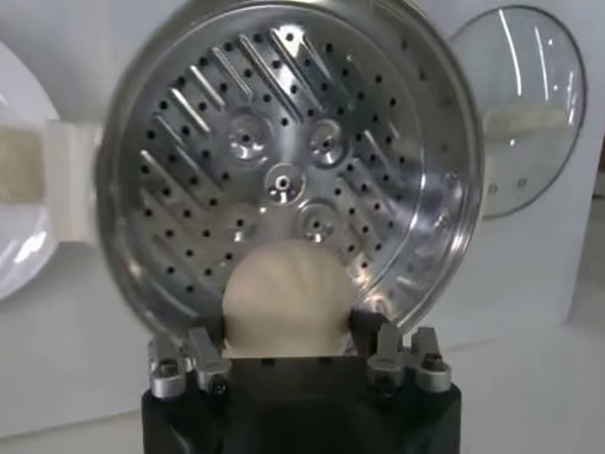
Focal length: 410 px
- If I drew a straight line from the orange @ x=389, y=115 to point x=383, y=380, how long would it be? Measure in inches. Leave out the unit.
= not in frame
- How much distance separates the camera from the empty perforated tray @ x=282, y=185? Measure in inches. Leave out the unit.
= 14.4
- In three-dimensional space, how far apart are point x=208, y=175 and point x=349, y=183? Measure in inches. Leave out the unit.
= 5.2
